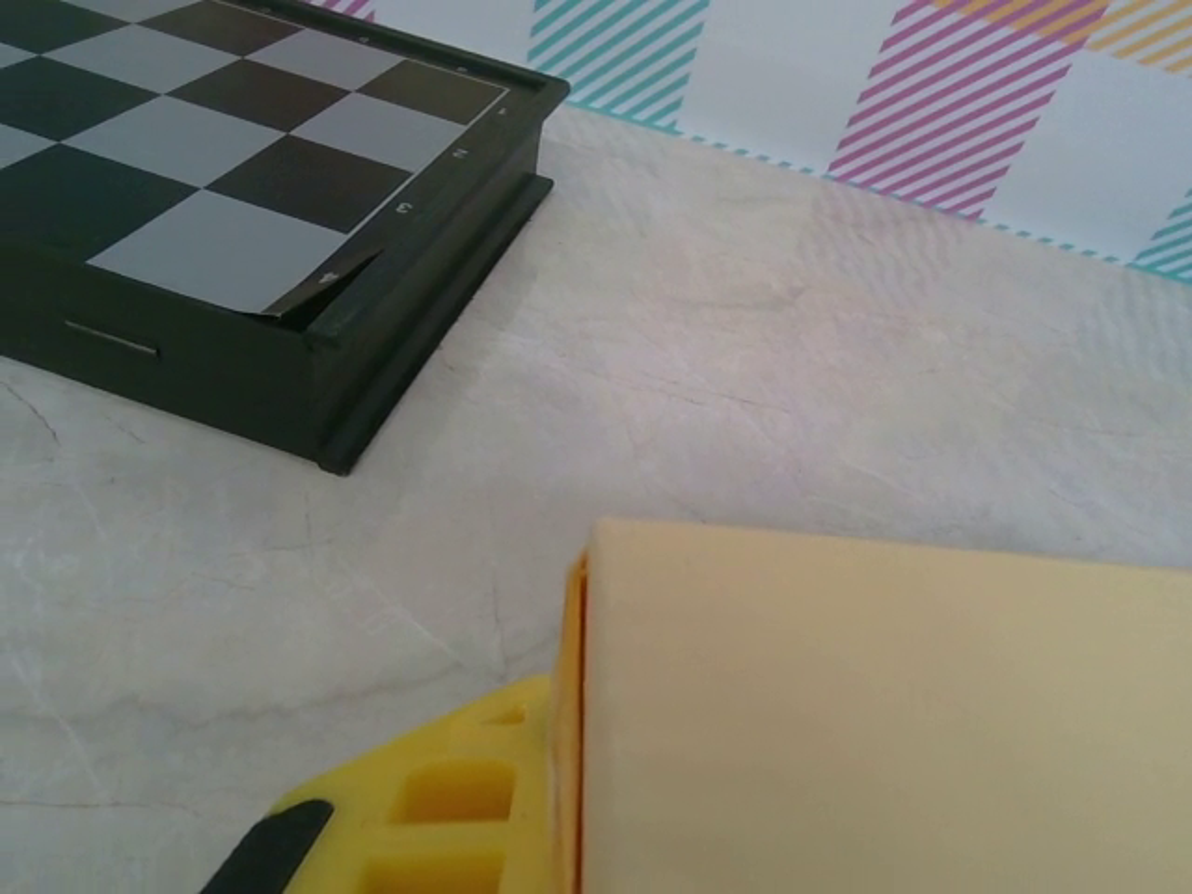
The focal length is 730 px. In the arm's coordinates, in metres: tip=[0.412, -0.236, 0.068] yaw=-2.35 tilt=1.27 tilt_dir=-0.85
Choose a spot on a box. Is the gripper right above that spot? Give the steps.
Box: pixel (894, 710)
Going straight down, the gripper lands at: (522, 859)
Offset right in the image ≈ 0.017 m
Offset up in the image ≈ -0.014 m (as if seen from straight overhead; perspective puts the point's pixel above the landing spot)
Image right, in the arm's axes = (cos(yaw), sin(yaw)) = (cos(-2.35), sin(-2.35)) = (-0.703, -0.711)
Image up, in the arm's axes = (-sin(yaw), cos(yaw)) = (0.711, -0.703)
Move = offset right * image right + offset up * image up = 0.017 * (-0.703, -0.711) + (-0.014) * (0.711, -0.703) = (-0.022, -0.002) m
Goal = tip + move = (0.412, -0.236) + (-0.022, -0.002) = (0.390, -0.238) m
Distance to move = sqrt((-0.022)^2 + (-0.002)^2) = 0.022 m
Lined up (within 0.02 m)? 0.022 >= 0.02, so no
